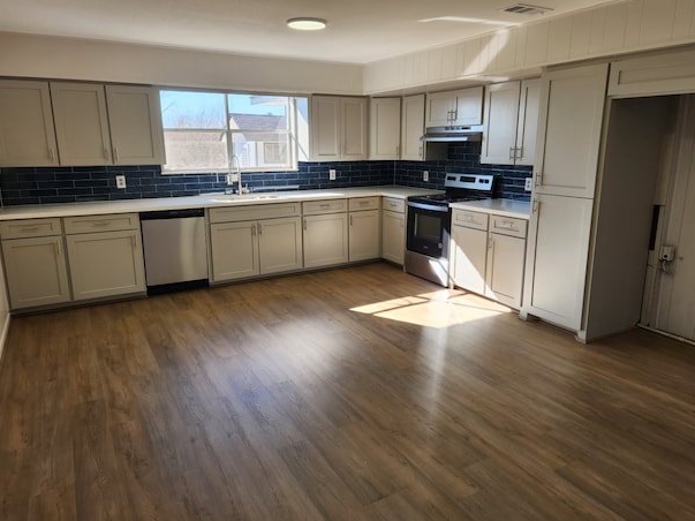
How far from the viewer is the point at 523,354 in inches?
134

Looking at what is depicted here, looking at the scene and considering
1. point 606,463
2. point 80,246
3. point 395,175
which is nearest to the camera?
point 606,463

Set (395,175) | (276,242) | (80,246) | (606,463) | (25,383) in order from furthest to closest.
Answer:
1. (395,175)
2. (276,242)
3. (80,246)
4. (25,383)
5. (606,463)

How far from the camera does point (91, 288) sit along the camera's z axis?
14.4ft

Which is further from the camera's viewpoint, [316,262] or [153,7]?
[316,262]

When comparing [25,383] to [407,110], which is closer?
[25,383]

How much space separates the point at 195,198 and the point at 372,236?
2113 millimetres

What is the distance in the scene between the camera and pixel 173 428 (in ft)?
8.41

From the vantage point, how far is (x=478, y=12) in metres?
3.31

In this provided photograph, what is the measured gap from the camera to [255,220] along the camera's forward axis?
198 inches

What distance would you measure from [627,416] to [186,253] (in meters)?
3.93

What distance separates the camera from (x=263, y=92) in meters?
5.23

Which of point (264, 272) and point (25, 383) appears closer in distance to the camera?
point (25, 383)

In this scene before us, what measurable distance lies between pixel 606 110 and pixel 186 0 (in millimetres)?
2878

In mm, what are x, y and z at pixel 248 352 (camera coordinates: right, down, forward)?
(-726, 671, 3495)

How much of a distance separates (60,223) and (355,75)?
3536 mm

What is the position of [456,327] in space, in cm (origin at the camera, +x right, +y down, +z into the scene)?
(90, 55, 389)

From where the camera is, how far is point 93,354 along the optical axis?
347 cm

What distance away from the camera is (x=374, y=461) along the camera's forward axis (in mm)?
2278

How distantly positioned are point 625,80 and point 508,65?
0.99 meters

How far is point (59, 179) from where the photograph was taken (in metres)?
4.61

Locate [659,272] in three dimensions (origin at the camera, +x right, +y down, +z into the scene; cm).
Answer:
(248, 10, 374)

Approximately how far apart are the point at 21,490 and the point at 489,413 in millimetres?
2302
